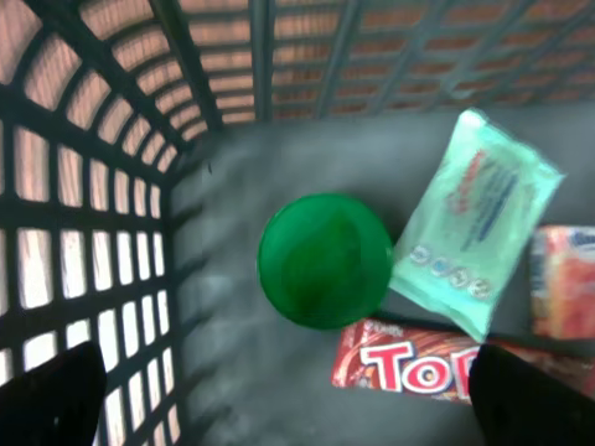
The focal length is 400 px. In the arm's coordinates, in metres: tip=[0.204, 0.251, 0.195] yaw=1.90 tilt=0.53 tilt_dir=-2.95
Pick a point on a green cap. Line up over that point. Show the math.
Green cap: pixel (326, 259)
Going straight down, the gripper lands at: (260, 292)
Gap right in the picture ~ 0.028 m
Gap up in the picture ~ 0.024 m
Picture right, in the arm's axes = (cos(yaw), sin(yaw)) = (cos(1.90), sin(1.90)) = (-0.323, 0.946)
Picture up, in the arm's axes = (-sin(yaw), cos(yaw)) = (-0.946, -0.323)
Move = gap right * picture right + gap up * picture up = 0.028 * (-0.323, 0.946) + 0.024 * (-0.946, -0.323) = (-0.032, 0.019) m
Target = tip + move = (0.204, 0.251) + (-0.032, 0.019) = (0.172, 0.270) m
Length of the move = sqrt((-0.032)**2 + 0.019**2) = 0.037 m
Already lined up (within 0.02 m)? 0.037 >= 0.02, so no
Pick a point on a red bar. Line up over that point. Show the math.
Red bar: pixel (444, 363)
Going straight down, the gripper lands at: (260, 292)
Gap right in the picture ~ 0.117 m
Gap up in the picture ~ -0.042 m
Picture right, in the arm's axes = (cos(yaw), sin(yaw)) = (cos(1.90), sin(1.90)) = (-0.323, 0.946)
Picture up, in the arm's axes = (-sin(yaw), cos(yaw)) = (-0.946, -0.323)
Move = gap right * picture right + gap up * picture up = 0.117 * (-0.323, 0.946) + (-0.042) * (-0.946, -0.323) = (0.002, 0.124) m
Target = tip + move = (0.204, 0.251) + (0.002, 0.124) = (0.206, 0.375) m
Length of the move = sqrt(0.002**2 + 0.124**2) = 0.124 m
Already lined up (within 0.02 m)? 0.124 >= 0.02, so no
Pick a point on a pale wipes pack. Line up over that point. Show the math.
Pale wipes pack: pixel (477, 223)
Going straight down, the gripper lands at: (260, 292)
Gap right in the picture ~ 0.138 m
Gap up in the picture ~ 0.048 m
Picture right, in the arm's axes = (cos(yaw), sin(yaw)) = (cos(1.90), sin(1.90)) = (-0.323, 0.946)
Picture up, in the arm's axes = (-sin(yaw), cos(yaw)) = (-0.946, -0.323)
Move = gap right * picture right + gap up * picture up = 0.138 * (-0.323, 0.946) + 0.048 * (-0.946, -0.323) = (-0.090, 0.115) m
Target = tip + move = (0.204, 0.251) + (-0.090, 0.115) = (0.114, 0.366) m
Length of the move = sqrt((-0.090)**2 + 0.115**2) = 0.146 m
Already lined up (within 0.02 m)? 0.146 >= 0.02, so no
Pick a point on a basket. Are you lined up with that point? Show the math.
Basket: pixel (71, 186)
Going straight down, the gripper lands at: (260, 292)
Gap right in the picture ~ -0.078 m
Gap up in the picture ~ 0.052 m
Picture right, in the arm's axes = (cos(yaw), sin(yaw)) = (cos(1.90), sin(1.90)) = (-0.323, 0.946)
Picture up, in the arm's axes = (-sin(yaw), cos(yaw)) = (-0.946, -0.323)
Move = gap right * picture right + gap up * picture up = -0.078 * (-0.323, 0.946) + 0.052 * (-0.946, -0.323) = (-0.024, -0.091) m
Target = tip + move = (0.204, 0.251) + (-0.024, -0.091) = (0.180, 0.160) m
Length of the move = sqrt((-0.024)**2 + (-0.091)**2) = 0.094 m
Lined up (within 0.02 m)? 0.094 >= 0.02, so no
